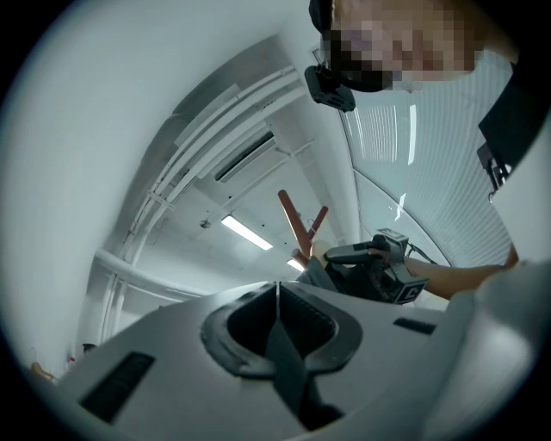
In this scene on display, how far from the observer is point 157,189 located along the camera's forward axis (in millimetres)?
1095

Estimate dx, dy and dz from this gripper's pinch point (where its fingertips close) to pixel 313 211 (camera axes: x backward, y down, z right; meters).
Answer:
(-2.655, -0.219, 0.805)

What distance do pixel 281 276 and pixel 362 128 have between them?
14.925 feet

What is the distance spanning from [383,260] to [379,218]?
1.460 m

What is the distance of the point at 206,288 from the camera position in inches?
80.53

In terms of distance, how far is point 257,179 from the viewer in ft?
6.280

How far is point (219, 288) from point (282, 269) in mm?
2260

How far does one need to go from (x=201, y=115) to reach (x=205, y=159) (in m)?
0.405

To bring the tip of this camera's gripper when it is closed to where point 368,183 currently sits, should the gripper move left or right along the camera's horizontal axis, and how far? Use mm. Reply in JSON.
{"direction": "right", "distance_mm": 888}

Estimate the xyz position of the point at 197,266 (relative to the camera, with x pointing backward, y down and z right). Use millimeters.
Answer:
(-2127, 889, -1472)

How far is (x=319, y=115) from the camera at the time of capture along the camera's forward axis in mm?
1008

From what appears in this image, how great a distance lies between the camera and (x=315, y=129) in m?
1.285

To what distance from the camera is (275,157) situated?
1.794 metres

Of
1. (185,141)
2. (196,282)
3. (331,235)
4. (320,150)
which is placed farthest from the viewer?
(331,235)

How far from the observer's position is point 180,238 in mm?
2056

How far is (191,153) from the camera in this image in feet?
3.309

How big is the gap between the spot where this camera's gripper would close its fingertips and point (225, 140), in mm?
1289

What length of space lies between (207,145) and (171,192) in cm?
66.9

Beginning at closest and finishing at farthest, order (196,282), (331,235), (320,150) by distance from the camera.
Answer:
(320,150), (196,282), (331,235)

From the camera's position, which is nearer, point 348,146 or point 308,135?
point 348,146

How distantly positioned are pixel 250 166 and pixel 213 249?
1951 mm

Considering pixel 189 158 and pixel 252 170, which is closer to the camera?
pixel 189 158

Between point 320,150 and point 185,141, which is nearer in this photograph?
point 185,141

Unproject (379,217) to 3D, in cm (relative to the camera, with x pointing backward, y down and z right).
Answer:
(-124.1, -1.7, 115.6)

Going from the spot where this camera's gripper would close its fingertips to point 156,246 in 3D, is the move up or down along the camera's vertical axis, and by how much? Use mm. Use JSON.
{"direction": "down", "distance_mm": 380}

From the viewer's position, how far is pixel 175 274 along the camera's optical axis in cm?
166.9

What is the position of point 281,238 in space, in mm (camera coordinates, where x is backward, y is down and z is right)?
(-3074, 458, 109)
